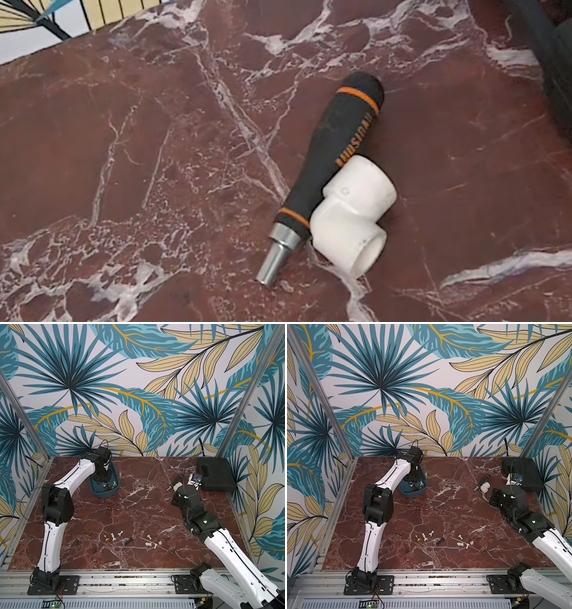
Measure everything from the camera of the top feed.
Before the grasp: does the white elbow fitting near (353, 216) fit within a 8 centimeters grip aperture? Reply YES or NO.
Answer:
YES
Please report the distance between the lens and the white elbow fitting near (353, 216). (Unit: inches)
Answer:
14
